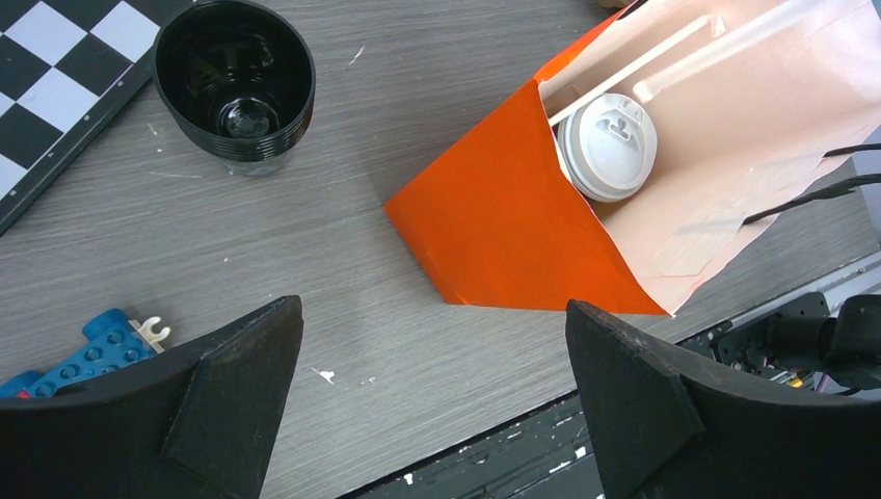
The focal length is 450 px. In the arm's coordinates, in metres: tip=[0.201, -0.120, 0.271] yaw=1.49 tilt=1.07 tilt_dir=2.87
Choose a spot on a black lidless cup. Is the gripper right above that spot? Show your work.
Black lidless cup: at (234, 67)
Spot straight below the gripper: (341, 318)
Error right in the image ≈ -0.089 m
Error up in the image ≈ 0.174 m
Image right, in the arm's axes = (cos(yaw), sin(yaw)) = (cos(1.49), sin(1.49)) = (0.081, 0.997)
Image up, in the arm's axes = (-sin(yaw), cos(yaw)) = (-0.997, 0.081)
Move = error right * image right + error up * image up = -0.089 * (0.081, 0.997) + 0.174 * (-0.997, 0.081) = (-0.181, -0.075) m
Target = tip + move = (0.201, -0.120) + (-0.181, -0.075) = (0.020, -0.195) m
Distance to move = sqrt((-0.181)^2 + (-0.075)^2) = 0.196 m
Lined up (within 0.02 m)? 0.196 >= 0.02, so no
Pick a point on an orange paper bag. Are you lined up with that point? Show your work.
Orange paper bag: at (756, 90)
Spot straight below the gripper: (341, 318)
Error right in the image ≈ 0.243 m
Error up in the image ≈ 0.147 m
Image right, in the arm's axes = (cos(yaw), sin(yaw)) = (cos(1.49), sin(1.49)) = (0.081, 0.997)
Image up, in the arm's axes = (-sin(yaw), cos(yaw)) = (-0.997, 0.081)
Move = error right * image right + error up * image up = 0.243 * (0.081, 0.997) + 0.147 * (-0.997, 0.081) = (-0.127, 0.254) m
Target = tip + move = (0.201, -0.120) + (-0.127, 0.254) = (0.074, 0.134) m
Distance to move = sqrt((-0.127)^2 + 0.254^2) = 0.284 m
Lined up (within 0.02 m)? 0.284 >= 0.02, so no
